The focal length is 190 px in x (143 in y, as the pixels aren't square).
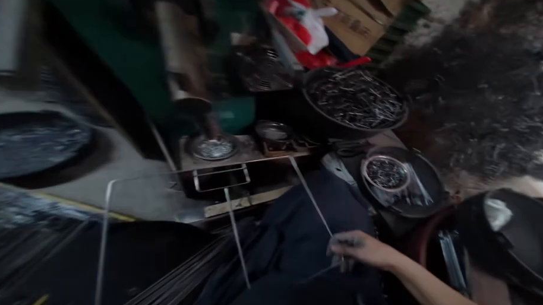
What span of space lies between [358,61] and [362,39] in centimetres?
23.6

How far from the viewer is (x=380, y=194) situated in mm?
612

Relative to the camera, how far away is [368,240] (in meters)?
0.309

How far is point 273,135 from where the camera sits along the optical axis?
36.20 inches

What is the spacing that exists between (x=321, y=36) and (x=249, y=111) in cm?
45.8

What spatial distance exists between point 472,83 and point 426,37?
68.3 cm

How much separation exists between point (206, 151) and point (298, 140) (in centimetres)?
39.1

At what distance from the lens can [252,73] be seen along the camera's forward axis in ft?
1.871

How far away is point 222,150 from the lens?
898 millimetres

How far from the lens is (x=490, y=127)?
78.3cm

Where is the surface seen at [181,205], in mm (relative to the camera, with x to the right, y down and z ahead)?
(-369, 311, 979)

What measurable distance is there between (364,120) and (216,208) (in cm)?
74.9

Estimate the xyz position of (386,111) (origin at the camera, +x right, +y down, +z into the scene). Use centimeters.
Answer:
(42.3, -20.9, 61.2)

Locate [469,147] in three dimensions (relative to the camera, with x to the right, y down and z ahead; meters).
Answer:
(1.222, -0.045, 0.862)

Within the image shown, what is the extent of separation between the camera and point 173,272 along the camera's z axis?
0.418m

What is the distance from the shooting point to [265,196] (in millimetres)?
847

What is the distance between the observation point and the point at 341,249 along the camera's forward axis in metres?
0.323
